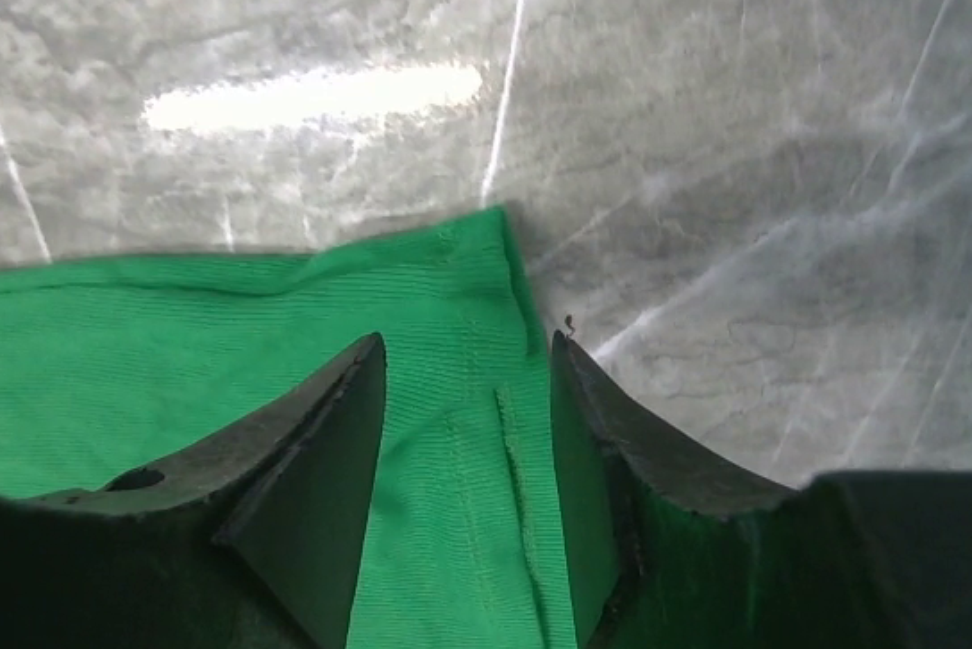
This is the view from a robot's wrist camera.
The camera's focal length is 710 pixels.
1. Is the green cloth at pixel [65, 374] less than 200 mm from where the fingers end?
Yes.
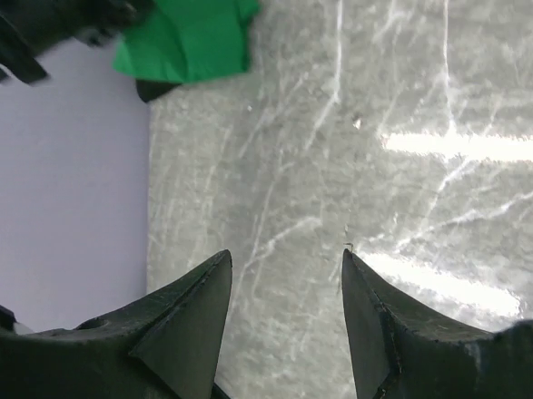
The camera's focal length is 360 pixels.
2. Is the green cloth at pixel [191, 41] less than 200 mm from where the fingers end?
No.
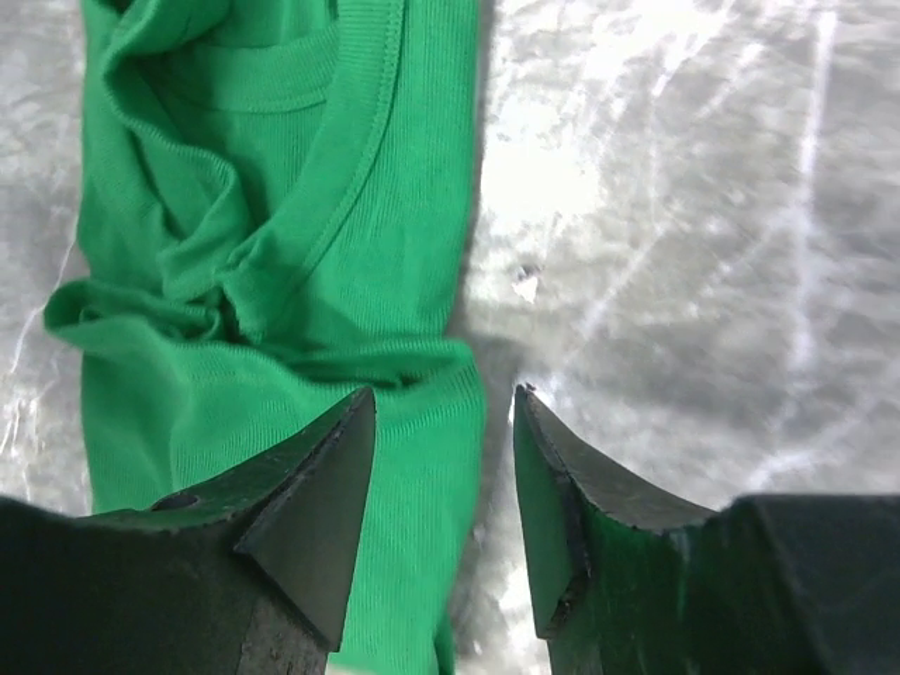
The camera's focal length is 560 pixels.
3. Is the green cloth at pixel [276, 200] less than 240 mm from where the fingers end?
Yes.
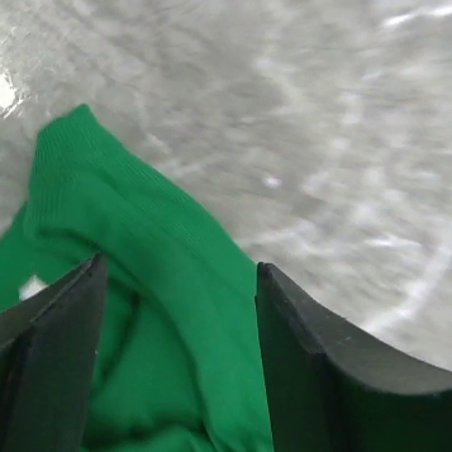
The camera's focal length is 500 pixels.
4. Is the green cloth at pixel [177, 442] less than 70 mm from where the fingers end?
No.
